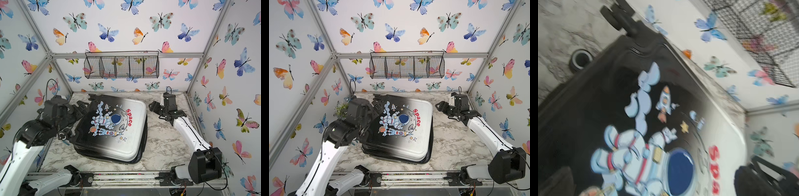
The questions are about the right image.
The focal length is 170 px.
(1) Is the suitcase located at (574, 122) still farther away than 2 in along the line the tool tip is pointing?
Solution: Yes.
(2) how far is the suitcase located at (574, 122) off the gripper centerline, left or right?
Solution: Left 3.5 in.
